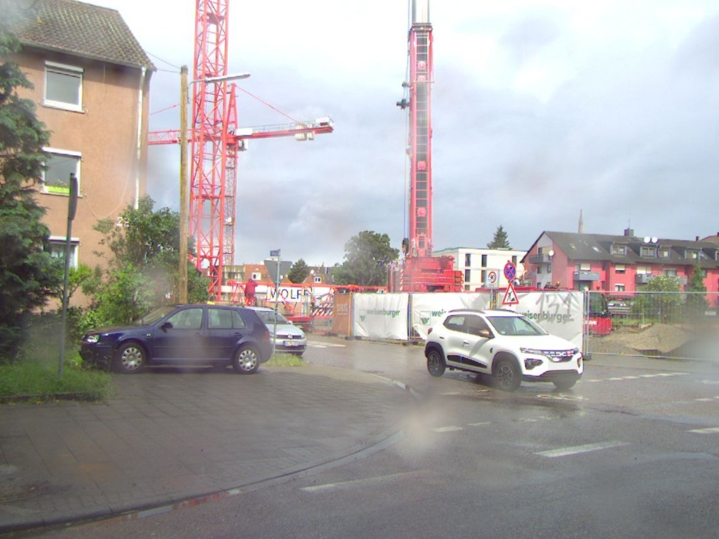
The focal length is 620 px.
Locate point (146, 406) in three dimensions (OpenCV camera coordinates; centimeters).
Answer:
(-282, 174, 791)

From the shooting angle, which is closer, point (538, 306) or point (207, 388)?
point (207, 388)

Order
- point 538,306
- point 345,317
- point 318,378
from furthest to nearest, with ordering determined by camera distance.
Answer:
point 345,317
point 538,306
point 318,378

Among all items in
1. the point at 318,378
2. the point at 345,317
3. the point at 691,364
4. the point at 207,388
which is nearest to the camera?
the point at 207,388

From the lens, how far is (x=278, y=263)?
17.0 meters

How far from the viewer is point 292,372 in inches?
504

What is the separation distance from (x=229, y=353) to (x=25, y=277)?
4.36 meters

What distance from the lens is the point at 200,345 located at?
12467 millimetres

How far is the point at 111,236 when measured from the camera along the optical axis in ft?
67.9

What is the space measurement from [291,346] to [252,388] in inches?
334

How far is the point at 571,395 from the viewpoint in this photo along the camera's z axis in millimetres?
11635

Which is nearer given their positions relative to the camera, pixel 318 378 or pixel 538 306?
pixel 318 378

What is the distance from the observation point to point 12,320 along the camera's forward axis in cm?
1115

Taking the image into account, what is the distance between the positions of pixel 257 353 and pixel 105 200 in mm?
10614

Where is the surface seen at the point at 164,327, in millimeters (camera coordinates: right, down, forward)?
(-3901, 1114, 12048)

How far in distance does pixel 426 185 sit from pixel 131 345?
25.4 m

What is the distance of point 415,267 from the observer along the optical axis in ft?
98.7

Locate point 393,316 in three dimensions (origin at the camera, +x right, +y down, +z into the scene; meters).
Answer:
(1.27, 1.82, 24.97)

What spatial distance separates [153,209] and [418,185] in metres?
18.9

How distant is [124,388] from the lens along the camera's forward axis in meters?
9.11

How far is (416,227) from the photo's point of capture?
113 feet

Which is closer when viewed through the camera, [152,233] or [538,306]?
[152,233]

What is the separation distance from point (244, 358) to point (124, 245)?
10.2 m
